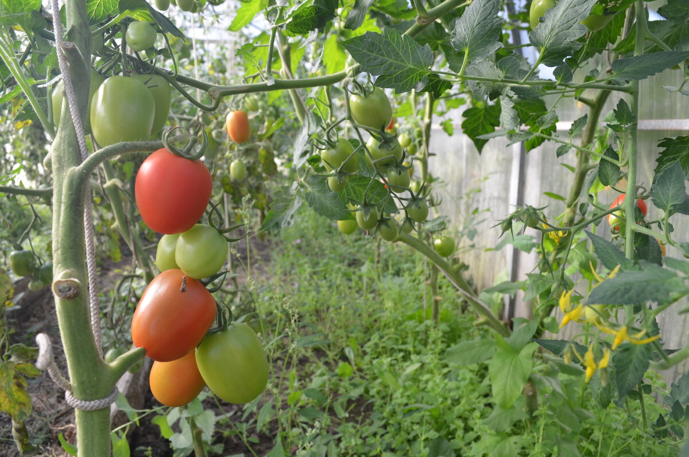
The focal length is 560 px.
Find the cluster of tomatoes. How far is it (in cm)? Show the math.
Pixel: (185, 293)
Edge pixels: (162, 148), (214, 392)
Size in pixels = √((214 − 162)² + (392 − 148)²) = 249 px
Physical size ≈ 17.4 cm
Depth = focal length × physical size ÷ size in pixels = 560 × 17.4 ÷ 249 = 39.1 cm
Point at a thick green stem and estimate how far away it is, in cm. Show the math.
Pixel: (456, 283)
Edge pixels: (402, 232), (508, 335)
Size in pixels = √((508 − 402)² + (335 − 232)²) = 148 px
Physical size ≈ 23.8 cm
Depth = focal length × physical size ÷ size in pixels = 560 × 23.8 ÷ 148 = 90.1 cm
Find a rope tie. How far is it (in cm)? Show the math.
Pixel: (63, 382)
Edge pixels: (35, 342), (102, 409)
Size in pixels = √((102 − 35)² + (409 − 342)²) = 95 px
Physical size ≈ 6.2 cm
Depth = focal length × physical size ÷ size in pixels = 560 × 6.2 ÷ 95 = 36.5 cm
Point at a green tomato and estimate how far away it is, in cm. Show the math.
Pixel: (233, 364)
Edge pixels: (220, 330), (248, 402)
Size in pixels = √((248 − 220)² + (402 − 330)²) = 77 px
Physical size ≈ 5.6 cm
Depth = focal length × physical size ÷ size in pixels = 560 × 5.6 ÷ 77 = 40.7 cm
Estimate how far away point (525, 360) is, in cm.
73.9
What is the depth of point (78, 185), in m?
0.37
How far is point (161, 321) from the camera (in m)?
0.38
